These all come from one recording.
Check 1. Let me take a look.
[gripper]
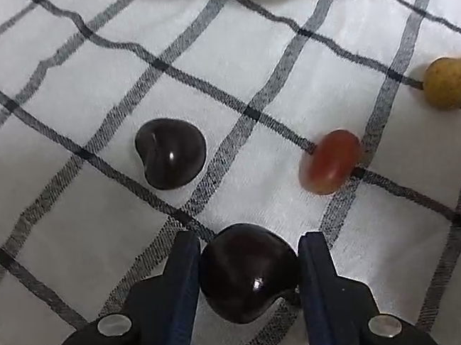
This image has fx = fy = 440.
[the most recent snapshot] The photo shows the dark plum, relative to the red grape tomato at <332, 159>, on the left.
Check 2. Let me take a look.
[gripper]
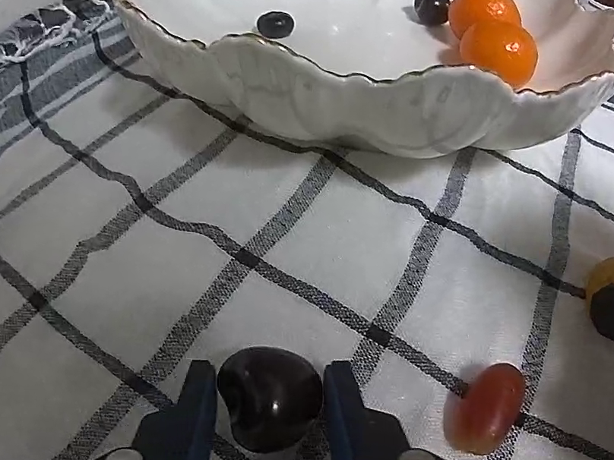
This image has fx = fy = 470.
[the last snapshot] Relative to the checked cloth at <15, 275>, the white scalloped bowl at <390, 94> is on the right in the image.
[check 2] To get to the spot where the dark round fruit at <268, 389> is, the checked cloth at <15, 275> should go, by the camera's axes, 98 mm to the right, 26 mm down and 49 mm back.
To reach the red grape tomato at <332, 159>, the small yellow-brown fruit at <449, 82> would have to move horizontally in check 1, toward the left.
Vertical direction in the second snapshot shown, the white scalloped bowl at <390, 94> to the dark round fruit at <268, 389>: down.
